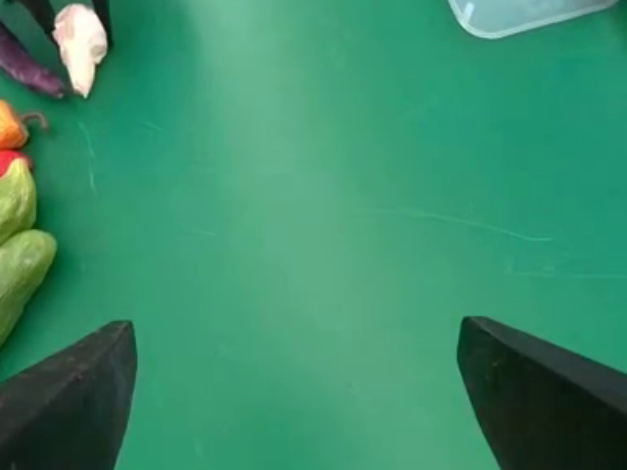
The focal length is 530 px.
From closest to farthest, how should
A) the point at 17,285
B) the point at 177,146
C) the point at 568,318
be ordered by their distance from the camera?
the point at 17,285 → the point at 568,318 → the point at 177,146

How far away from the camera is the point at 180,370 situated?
1.084 feet

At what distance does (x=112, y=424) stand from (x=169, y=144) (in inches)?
12.78

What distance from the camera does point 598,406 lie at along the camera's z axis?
0.074m

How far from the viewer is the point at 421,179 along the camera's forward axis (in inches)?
15.16

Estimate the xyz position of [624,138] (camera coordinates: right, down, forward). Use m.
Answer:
(0.213, -0.066, 0.403)

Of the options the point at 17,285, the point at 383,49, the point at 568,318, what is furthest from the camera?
the point at 383,49

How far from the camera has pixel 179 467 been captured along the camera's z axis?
310 millimetres

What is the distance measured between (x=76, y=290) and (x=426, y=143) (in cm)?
26.7

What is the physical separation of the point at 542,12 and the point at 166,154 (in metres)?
0.293

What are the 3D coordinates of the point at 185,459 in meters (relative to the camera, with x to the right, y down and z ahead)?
(-0.078, 0.138, 0.312)

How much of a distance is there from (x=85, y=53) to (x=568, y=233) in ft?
1.194

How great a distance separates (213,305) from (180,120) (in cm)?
14.6

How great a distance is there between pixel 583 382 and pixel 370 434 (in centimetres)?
26.4

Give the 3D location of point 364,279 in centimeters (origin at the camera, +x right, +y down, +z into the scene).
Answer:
(3.2, 3.0, 35.8)

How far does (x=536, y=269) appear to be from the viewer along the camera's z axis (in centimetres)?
36.6

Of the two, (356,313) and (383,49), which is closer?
(356,313)

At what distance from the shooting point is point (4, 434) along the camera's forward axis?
0.185ft

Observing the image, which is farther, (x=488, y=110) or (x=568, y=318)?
(x=488, y=110)

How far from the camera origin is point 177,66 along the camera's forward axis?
412mm

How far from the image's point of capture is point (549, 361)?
8.6 centimetres

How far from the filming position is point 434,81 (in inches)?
16.31
